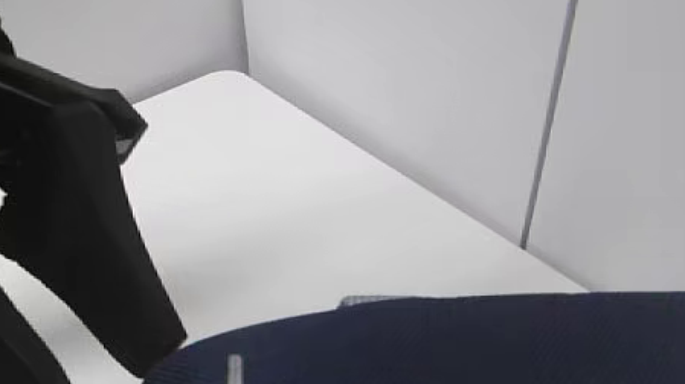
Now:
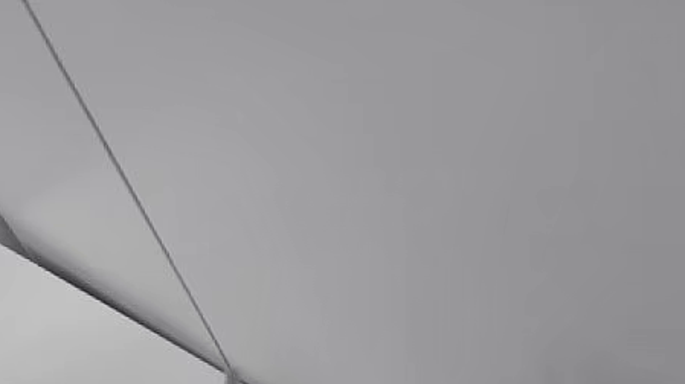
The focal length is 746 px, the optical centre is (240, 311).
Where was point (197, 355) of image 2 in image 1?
[480, 224]
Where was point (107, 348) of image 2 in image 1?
[395, 197]
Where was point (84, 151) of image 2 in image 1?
[521, 46]
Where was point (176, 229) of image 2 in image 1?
[585, 128]
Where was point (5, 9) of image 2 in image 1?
out of view
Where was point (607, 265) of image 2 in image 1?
out of view
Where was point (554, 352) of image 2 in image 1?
out of view
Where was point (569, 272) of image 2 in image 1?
out of view
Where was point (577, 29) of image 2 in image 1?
out of view
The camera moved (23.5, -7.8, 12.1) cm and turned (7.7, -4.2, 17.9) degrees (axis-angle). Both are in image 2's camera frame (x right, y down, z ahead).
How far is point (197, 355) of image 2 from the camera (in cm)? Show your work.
In image 1: (480, 224)
Lens distortion: small
With the camera's turn undone = (480, 224) rotated by (-7.7, 4.2, -17.9) degrees = (514, 243)
Shift in x = 514 − 197 = 317 px
Pixels from centre = 514 − 240 = 274 px
Depth = (focal length × move right − pixels from centre × move ahead) ÷ shift = (746 × 23.5 − 274 × 12.1) ÷ 317 = (17531 − 3315.4) ÷ 317 = 14215.6 ÷ 317 = 44.8 cm
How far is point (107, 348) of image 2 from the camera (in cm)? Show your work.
In image 1: (395, 197)
Lens distortion: small
With the camera's turn undone = (395, 197) rotated by (-7.7, 4.2, -17.9) degrees = (422, 245)
Shift in x = 422 − 107 = 315 px
Pixels from centre = 422 − 240 = 182 px
Depth = (focal length × move right − pixels from centre × move ahead) ÷ shift = (746 × 23.5 − 182 × 12.1) ÷ 315 = (17531 − 2202.2) ÷ 315 = 15328.8 ÷ 315 = 48.7 cm
